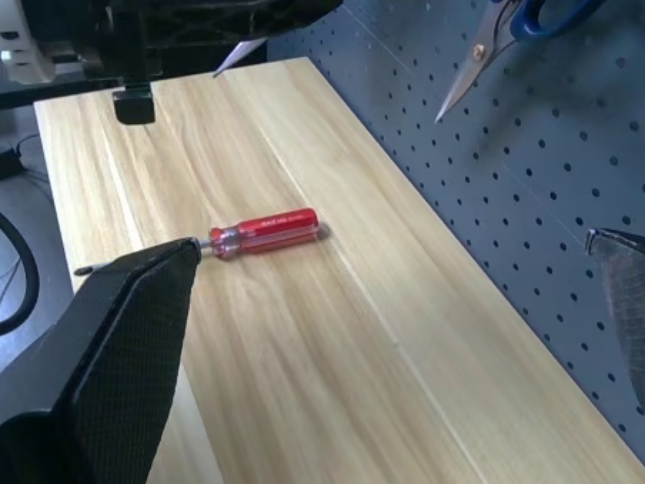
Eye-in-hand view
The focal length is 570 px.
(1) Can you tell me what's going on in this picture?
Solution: A red-handled screwdriver lies on a pale wooden surface beside a grey perforated panel, with black gripper fingers at the edges and scissors near the top.
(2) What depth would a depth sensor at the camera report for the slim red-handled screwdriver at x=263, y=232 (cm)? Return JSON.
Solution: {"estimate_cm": 42.9}
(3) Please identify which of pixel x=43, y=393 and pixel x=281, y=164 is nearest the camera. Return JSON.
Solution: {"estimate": "pixel x=43, y=393"}
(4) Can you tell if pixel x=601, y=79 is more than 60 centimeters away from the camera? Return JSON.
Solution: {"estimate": false}
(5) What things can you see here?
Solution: Screwdriver, scissors, wooden tabletop, pegboard, gripper fingers, black cable
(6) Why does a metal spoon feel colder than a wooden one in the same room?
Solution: Metal conducts heat away from your hand faster than wood does.
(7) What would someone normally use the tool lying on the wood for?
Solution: It is normally used for turning screws to tighten or loosen them.
